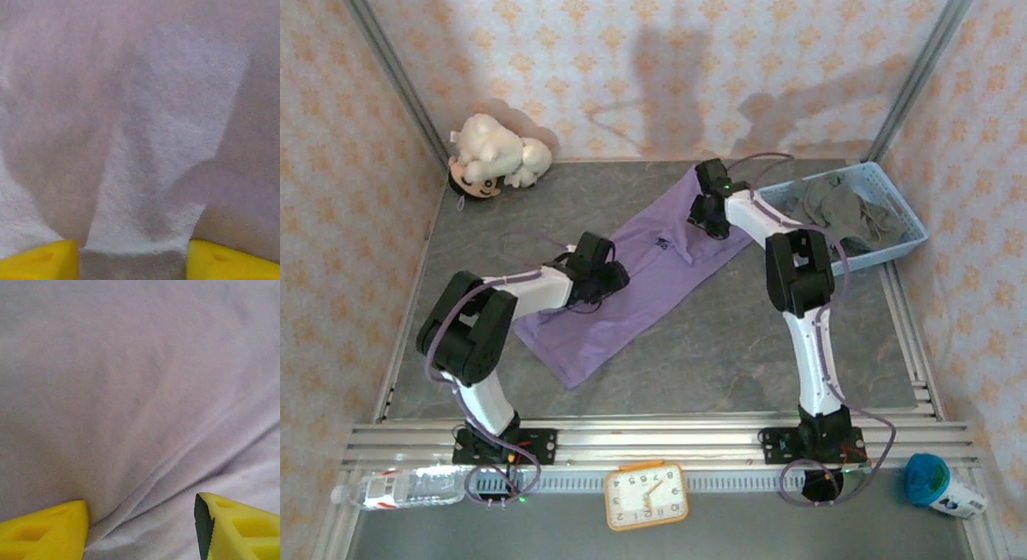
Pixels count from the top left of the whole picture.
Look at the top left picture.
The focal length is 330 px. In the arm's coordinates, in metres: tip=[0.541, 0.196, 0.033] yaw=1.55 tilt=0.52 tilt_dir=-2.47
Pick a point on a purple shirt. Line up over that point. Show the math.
Purple shirt: at (154, 85)
Where the gripper would land: (141, 246)
Error right in the picture: about 0.004 m
Error up in the picture: about 0.048 m
Picture right, in the arm's axes = (cos(yaw), sin(yaw)) = (cos(1.55), sin(1.55)) = (0.021, 1.000)
Picture up, in the arm's axes = (-sin(yaw), cos(yaw)) = (-1.000, 0.021)
Move = error right * picture right + error up * picture up = 0.004 * (0.021, 1.000) + 0.048 * (-1.000, 0.021) = (-0.048, 0.005) m
Goal = tip + move = (0.541, 0.196) + (-0.048, 0.005) = (0.493, 0.201) m
Length of the move = sqrt((-0.048)^2 + 0.005^2) = 0.048 m
Lined up before the move (within 0.02 m)? 0.048 >= 0.02, so no
